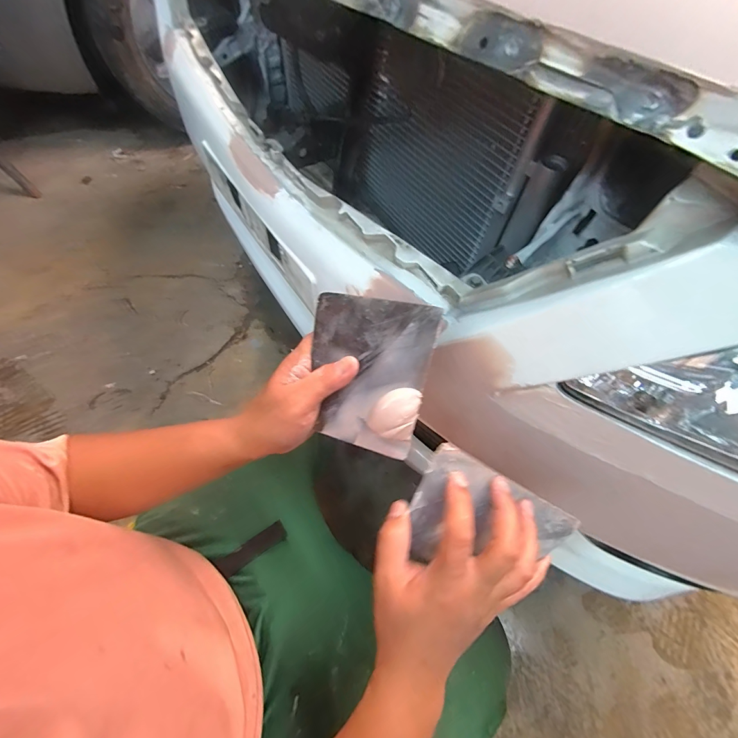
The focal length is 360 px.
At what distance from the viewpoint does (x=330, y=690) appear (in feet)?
1.385

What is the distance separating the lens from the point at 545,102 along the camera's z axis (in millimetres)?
358

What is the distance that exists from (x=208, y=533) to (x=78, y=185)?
5.377 ft

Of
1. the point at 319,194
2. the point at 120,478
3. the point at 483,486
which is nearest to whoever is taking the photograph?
the point at 483,486

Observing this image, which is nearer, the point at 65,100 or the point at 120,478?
the point at 120,478

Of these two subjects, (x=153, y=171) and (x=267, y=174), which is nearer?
(x=267, y=174)

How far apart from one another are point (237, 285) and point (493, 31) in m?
1.151

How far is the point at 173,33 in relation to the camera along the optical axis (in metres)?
0.640

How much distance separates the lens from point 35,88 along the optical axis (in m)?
1.350

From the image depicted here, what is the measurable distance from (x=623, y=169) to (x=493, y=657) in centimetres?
58.4

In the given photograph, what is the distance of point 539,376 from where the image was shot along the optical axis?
311 millimetres

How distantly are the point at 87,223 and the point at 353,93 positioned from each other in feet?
4.348

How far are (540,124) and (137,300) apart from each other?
1237 millimetres

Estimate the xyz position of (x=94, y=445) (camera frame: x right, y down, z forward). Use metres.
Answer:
(-0.267, 0.074, 0.350)

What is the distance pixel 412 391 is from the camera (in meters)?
0.301

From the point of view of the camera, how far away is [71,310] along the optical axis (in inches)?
44.30

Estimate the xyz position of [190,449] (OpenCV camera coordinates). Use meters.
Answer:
(-0.158, 0.071, 0.318)

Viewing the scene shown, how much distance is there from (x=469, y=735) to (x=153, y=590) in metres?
0.424

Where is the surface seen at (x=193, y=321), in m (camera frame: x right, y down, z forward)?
(-0.560, -0.151, 1.149)

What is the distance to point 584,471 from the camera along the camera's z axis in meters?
0.350

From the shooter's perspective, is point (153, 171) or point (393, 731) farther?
point (153, 171)

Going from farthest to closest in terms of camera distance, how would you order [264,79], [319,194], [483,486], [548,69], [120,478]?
[264,79] > [319,194] > [120,478] > [483,486] > [548,69]

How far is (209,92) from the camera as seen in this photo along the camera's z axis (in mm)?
609
